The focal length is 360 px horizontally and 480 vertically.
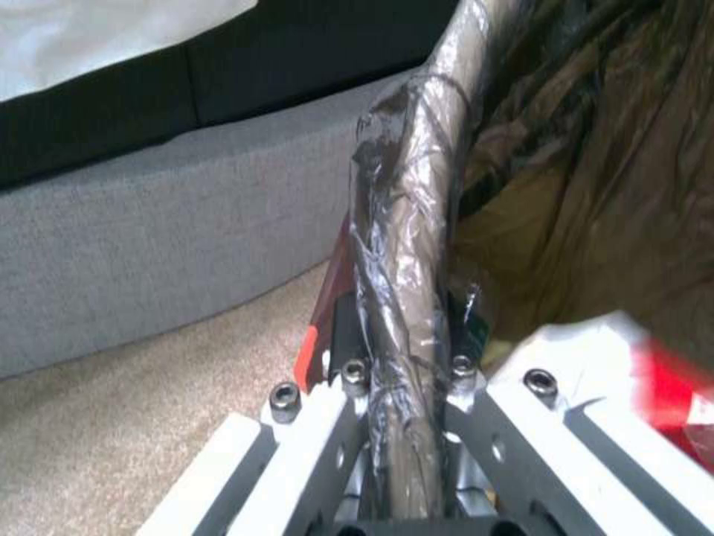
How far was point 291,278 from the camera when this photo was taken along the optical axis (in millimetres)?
498

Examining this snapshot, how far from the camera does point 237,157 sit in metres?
0.385

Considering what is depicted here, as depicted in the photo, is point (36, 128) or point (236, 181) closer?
point (36, 128)

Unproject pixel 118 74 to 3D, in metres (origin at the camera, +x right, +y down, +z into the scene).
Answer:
(-0.206, -0.128, 0.315)

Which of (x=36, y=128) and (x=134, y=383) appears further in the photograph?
(x=134, y=383)

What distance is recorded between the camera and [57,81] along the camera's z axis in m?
0.247

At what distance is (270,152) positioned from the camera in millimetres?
399

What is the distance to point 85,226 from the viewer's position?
0.346 metres

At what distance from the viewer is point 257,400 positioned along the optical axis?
40.5 cm

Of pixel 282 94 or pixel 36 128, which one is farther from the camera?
pixel 282 94

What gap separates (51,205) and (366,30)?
0.341m

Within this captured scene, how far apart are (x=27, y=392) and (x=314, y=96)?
15.17 inches

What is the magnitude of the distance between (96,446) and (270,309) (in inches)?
8.17

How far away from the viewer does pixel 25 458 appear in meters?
0.337

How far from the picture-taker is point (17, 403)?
0.365 metres

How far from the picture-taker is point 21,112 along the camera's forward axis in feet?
0.912

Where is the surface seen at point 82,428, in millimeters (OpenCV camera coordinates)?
(-270, 116, 360)

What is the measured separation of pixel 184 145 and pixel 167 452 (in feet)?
0.763

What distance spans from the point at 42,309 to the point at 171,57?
0.229 metres

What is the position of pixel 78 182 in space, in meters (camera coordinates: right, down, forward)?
(-0.248, -0.060, 0.325)

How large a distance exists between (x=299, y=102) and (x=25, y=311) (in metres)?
0.322
